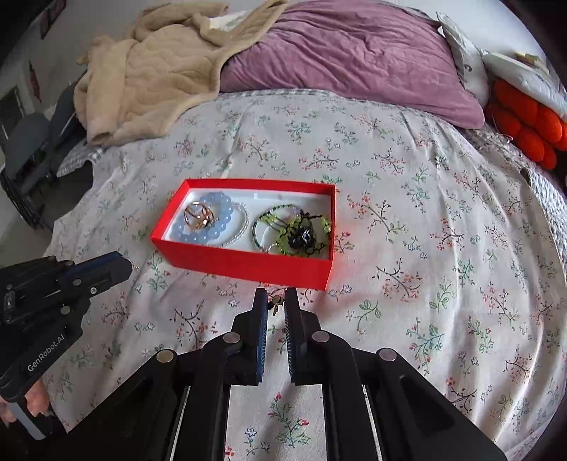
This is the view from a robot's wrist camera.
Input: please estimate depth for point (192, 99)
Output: It's roughly 45.2 centimeters from the lens.
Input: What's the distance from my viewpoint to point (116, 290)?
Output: Maybe 22.0 centimeters.
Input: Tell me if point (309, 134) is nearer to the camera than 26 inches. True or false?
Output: True
